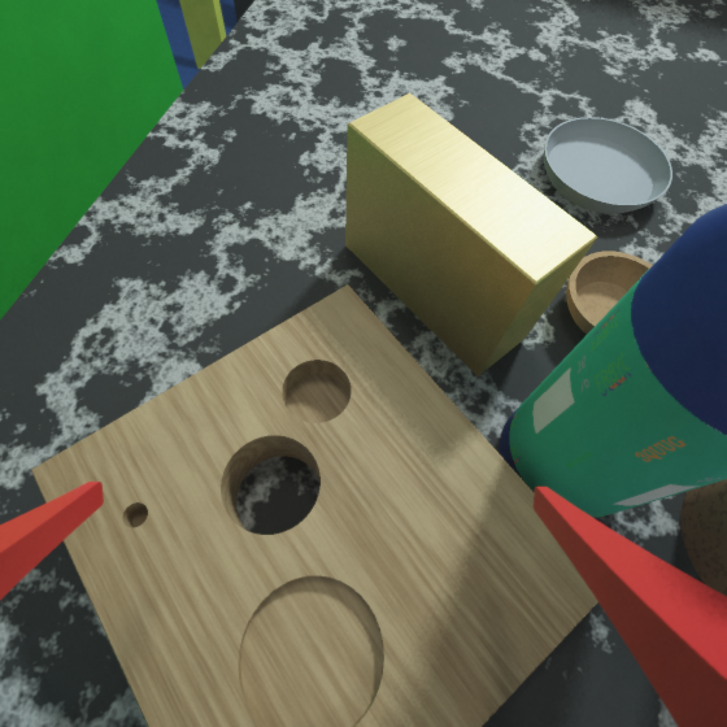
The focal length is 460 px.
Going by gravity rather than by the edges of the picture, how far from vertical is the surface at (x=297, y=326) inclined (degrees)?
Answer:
90
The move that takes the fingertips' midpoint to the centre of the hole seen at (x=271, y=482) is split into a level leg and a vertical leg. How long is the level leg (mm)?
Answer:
27
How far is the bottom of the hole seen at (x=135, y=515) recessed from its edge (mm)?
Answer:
9
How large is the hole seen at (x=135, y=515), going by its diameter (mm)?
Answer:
9
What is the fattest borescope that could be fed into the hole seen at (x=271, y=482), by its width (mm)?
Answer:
38
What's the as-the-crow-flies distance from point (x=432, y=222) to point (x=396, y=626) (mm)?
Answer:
153
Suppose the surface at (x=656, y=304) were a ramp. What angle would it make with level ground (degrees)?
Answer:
90
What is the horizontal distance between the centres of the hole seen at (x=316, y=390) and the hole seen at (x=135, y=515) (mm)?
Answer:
82
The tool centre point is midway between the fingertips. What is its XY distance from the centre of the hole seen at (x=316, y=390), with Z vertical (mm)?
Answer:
55
